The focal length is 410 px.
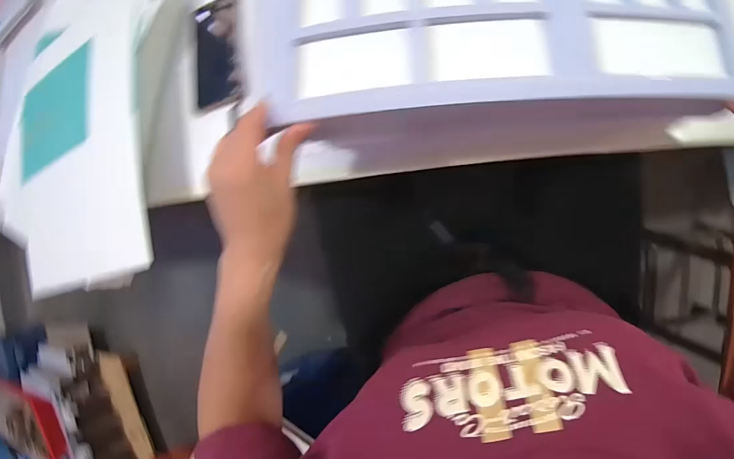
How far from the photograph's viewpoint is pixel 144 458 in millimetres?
1493

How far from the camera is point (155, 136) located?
0.51 metres

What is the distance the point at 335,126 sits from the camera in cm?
43.7

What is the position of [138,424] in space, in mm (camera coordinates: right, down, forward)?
(-1050, 885, 1483)

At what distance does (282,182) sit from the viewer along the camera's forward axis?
0.31 m

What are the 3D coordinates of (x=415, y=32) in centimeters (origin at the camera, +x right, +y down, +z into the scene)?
(3.6, -15.5, 29.7)

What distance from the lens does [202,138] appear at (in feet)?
1.65

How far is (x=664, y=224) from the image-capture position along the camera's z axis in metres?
0.97

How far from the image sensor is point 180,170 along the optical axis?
51.6 cm

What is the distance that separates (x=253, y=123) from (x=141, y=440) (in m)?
1.84

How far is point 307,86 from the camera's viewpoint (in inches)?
13.04

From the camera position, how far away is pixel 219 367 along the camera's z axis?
0.34 meters

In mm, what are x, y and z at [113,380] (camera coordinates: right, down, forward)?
(-1145, 685, 1485)
